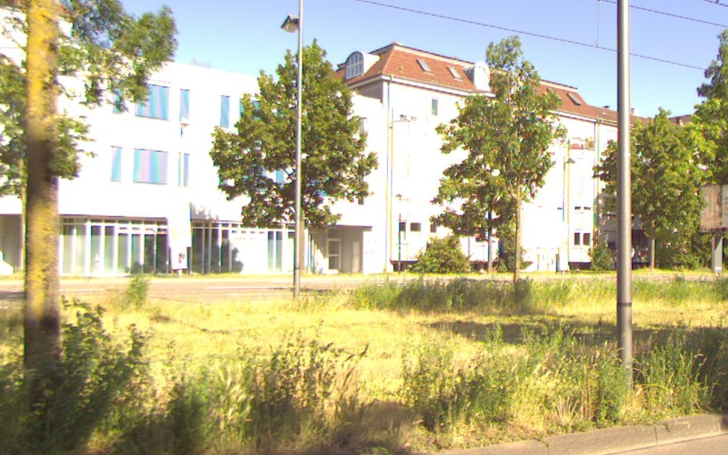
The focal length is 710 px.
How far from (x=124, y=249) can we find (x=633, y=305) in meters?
30.1

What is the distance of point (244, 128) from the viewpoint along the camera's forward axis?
3061cm

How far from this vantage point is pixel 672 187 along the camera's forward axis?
37.7 meters

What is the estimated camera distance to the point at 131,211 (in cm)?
3918

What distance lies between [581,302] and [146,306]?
8.84 meters

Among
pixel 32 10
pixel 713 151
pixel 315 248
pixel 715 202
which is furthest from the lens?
pixel 713 151

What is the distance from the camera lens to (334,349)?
8808 millimetres

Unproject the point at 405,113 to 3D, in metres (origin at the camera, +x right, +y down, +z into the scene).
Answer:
(3.00, -7.63, 49.97)

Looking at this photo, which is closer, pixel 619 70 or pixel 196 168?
pixel 619 70

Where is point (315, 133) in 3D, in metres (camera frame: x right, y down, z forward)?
(-1.95, -3.85, 31.19)

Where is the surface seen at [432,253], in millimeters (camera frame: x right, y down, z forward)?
(4696, 1735, 48070)

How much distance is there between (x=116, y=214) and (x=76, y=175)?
866cm

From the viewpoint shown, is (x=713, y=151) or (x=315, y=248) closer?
(x=315, y=248)

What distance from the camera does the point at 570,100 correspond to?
59535 millimetres

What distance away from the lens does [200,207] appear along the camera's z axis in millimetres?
40576

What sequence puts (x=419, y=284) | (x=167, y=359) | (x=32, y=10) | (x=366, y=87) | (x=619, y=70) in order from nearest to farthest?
(x=32, y=10)
(x=619, y=70)
(x=167, y=359)
(x=419, y=284)
(x=366, y=87)

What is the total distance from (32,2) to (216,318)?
821cm

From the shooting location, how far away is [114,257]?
3874 cm

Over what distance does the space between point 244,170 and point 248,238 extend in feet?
34.2

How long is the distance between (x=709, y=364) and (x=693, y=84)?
19.3 meters

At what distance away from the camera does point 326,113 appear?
3095 centimetres

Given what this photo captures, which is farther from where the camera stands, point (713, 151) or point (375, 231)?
point (713, 151)

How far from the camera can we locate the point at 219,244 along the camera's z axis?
4148 cm
